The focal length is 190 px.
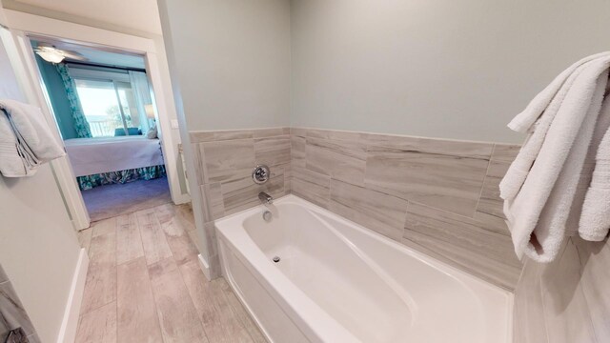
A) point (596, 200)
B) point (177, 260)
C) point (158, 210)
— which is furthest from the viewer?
point (158, 210)

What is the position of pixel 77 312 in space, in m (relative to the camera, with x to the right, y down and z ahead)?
(-1.41, 0.88, 1.18)

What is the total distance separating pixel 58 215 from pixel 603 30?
279 cm

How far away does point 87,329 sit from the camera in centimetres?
112

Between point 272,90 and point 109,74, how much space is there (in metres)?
6.22

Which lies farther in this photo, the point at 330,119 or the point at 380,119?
the point at 330,119

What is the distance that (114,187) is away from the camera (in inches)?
138

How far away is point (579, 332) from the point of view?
1.21 feet

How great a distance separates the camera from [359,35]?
3.70 feet

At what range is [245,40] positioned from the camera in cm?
132

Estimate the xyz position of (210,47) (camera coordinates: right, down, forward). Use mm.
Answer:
(-585, -768, 1179)

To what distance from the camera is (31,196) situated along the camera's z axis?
1.03 m

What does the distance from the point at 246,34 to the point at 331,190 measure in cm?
126

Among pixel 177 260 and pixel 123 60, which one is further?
pixel 123 60

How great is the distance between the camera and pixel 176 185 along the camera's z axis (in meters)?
2.67

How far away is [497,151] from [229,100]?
4.83ft

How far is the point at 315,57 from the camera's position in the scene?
4.60ft

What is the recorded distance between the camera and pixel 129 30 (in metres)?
2.08

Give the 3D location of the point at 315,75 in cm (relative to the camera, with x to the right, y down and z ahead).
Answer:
(8, -72, 143)

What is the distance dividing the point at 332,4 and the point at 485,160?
4.12 ft

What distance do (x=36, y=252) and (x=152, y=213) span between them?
1.62m

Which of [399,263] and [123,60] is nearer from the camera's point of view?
[399,263]

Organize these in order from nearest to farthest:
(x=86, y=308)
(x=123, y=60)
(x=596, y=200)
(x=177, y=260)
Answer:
(x=596, y=200)
(x=86, y=308)
(x=177, y=260)
(x=123, y=60)
